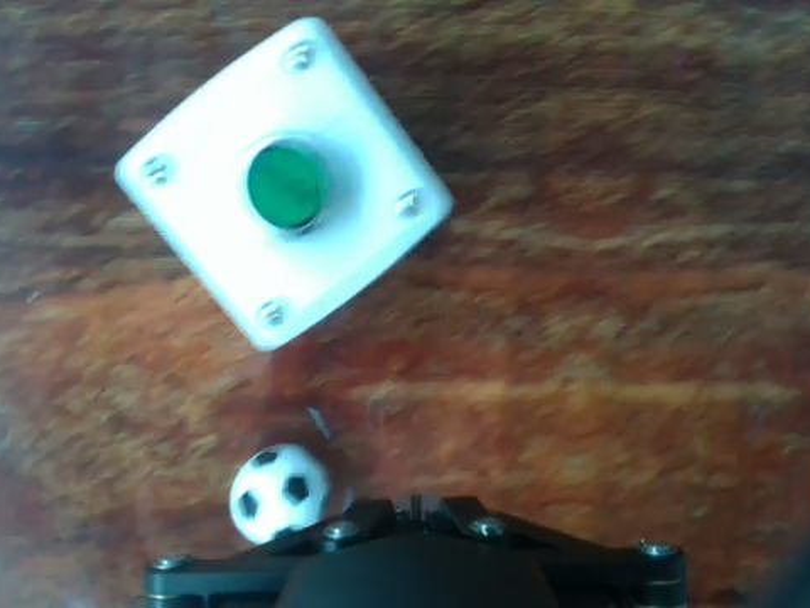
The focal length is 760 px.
In a NumPy image array indexed as img[row, col] with row 0 at the top, is the row index of the green button near 286,184 smaller than that of the soccer ball? Return JSON.
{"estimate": "yes"}
If a printed copy of the photo were rotated by 180 degrees twice, where would the soccer ball be, right or left? Return JSON.
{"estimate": "left"}
Once the photo is flipped top to bottom, which side of the frame holds the soccer ball, left or right? Return JSON.
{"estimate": "left"}
